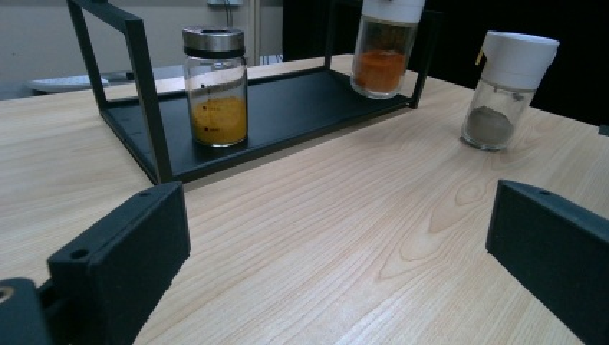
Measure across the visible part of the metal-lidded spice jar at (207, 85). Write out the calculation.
Real span ≈ 6.5 cm
Opposite edges: (186, 87), (246, 84)
Apparent span = sqrt((246 - 186)^2 + (87 - 84)^2) = 60 px
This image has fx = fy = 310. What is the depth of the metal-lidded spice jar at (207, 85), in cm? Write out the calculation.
Depth = focal length * real span / apparent span = 310 * 6.5 / 60 = 33.6 cm
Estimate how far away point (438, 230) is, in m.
0.276
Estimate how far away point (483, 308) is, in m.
0.211
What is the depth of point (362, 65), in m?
0.395
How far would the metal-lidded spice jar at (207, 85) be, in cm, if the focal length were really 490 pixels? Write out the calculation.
Depth = focal length * real span / apparent span = 490 * 6.5 / 60 = 53.1 cm
